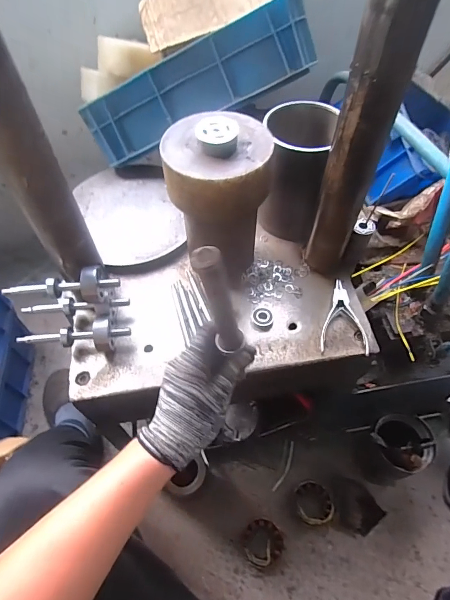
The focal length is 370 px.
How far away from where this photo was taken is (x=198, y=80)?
2.181 ft

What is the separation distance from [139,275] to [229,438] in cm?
45.9

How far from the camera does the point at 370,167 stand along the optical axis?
0.491 meters

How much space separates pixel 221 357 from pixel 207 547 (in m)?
0.617

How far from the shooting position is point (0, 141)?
373 mm

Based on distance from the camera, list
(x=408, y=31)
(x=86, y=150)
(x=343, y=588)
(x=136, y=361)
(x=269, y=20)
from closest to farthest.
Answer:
(x=408, y=31) → (x=136, y=361) → (x=269, y=20) → (x=343, y=588) → (x=86, y=150)

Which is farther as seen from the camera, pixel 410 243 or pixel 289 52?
pixel 410 243

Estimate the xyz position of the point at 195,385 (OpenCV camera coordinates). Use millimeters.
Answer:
(-30, 87, 379)

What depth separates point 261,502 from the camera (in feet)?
2.755

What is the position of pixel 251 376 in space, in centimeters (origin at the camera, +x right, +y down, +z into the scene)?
(6.3, 18.2, 89.4)

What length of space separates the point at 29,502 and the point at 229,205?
41.4cm

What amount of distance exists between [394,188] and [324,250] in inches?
11.25

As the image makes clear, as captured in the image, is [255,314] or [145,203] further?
[145,203]

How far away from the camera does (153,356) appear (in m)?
0.566

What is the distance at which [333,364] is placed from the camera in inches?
35.41

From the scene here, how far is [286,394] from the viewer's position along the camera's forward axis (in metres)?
0.897

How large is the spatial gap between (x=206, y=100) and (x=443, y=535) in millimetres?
1003

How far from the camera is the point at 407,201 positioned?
30.70 inches

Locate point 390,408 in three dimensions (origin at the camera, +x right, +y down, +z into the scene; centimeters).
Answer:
(40.5, 26.6, 91.7)

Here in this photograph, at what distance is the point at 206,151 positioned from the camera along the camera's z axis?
18.65 inches

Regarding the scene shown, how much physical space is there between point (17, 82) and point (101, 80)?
49.8 cm

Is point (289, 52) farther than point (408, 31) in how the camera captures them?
Yes

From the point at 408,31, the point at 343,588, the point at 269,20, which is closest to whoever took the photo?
the point at 408,31
